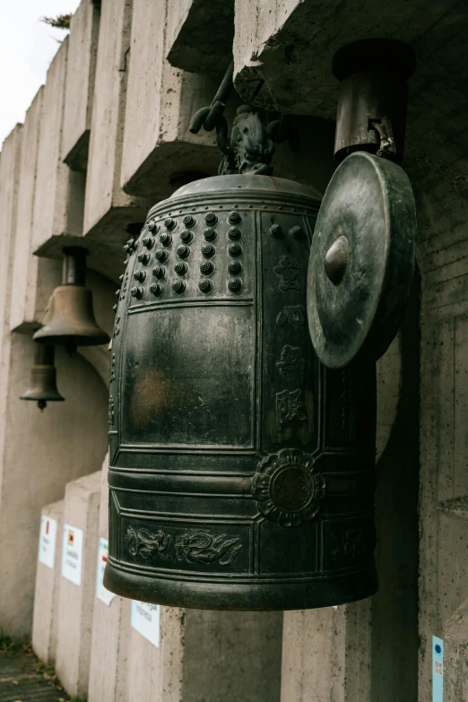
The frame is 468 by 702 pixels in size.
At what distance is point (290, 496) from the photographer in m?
1.75

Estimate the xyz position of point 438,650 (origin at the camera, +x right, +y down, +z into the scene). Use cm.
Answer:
(69, 101, 264)

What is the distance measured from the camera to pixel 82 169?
5.44 metres

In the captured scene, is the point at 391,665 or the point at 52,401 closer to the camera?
the point at 391,665

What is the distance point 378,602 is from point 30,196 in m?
4.74

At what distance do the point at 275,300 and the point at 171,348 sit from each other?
27cm

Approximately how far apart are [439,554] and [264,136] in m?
1.51

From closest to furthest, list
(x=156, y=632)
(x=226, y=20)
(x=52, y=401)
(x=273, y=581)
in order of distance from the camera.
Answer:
(x=273, y=581) < (x=226, y=20) < (x=156, y=632) < (x=52, y=401)

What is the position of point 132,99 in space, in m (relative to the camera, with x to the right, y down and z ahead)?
(-0.46, -1.13, 3.55)

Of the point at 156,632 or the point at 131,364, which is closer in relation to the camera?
the point at 131,364

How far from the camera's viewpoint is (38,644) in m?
6.38

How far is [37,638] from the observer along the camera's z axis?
6.41 metres

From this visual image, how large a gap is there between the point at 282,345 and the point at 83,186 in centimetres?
400

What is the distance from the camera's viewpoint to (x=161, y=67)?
3133mm

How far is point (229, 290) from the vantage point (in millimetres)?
1827

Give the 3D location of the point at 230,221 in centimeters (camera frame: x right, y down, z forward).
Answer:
(-1, -31, 190)

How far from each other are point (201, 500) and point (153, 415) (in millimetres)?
229

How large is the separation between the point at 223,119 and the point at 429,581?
5.54 ft

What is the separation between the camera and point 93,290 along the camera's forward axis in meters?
6.07

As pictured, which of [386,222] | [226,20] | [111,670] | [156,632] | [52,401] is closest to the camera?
[386,222]

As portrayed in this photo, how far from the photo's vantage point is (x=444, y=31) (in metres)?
1.72

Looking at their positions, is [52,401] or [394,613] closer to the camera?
[394,613]

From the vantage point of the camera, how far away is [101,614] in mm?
4961
